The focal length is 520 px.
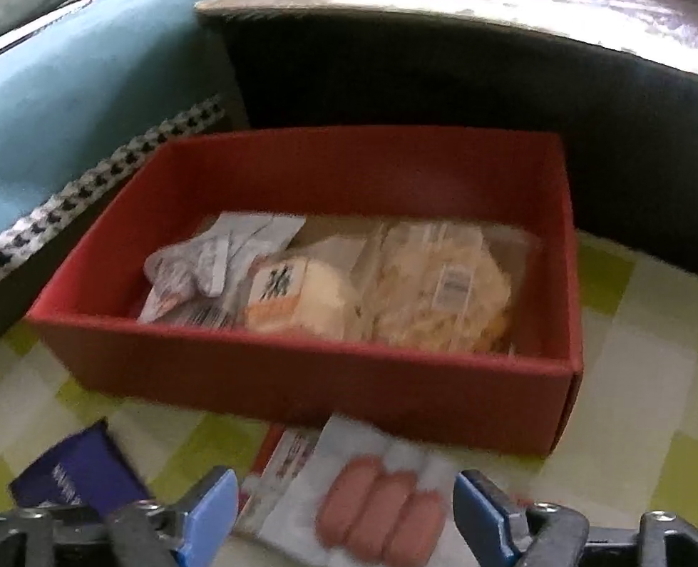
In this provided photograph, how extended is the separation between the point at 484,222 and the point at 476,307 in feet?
0.35

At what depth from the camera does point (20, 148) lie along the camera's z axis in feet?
1.02

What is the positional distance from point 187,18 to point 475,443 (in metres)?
0.40

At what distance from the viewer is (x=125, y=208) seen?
33.1 cm

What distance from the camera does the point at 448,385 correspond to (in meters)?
0.20

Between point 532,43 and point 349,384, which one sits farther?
point 532,43

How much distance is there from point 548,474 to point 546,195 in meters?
0.16

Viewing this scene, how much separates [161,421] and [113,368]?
0.133 ft

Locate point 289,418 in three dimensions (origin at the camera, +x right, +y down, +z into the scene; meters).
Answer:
(-0.030, 0.066, 0.255)

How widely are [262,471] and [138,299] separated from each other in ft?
0.54

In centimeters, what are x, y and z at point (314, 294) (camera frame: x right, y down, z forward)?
(-1.6, 0.5, 24.8)

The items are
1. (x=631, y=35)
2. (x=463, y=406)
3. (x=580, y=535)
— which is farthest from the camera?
(x=631, y=35)

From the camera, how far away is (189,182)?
1.278ft

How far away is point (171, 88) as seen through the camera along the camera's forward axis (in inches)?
15.88

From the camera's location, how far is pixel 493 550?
89mm

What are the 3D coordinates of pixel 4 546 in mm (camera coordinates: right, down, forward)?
(-57, 41, 65)

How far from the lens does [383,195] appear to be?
358 millimetres

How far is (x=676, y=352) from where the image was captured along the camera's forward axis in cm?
25.1

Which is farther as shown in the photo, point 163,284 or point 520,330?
point 163,284

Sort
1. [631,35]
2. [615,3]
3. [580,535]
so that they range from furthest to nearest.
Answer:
[615,3]
[631,35]
[580,535]

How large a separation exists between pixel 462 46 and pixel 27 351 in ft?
1.17

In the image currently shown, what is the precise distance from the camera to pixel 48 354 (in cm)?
32.7
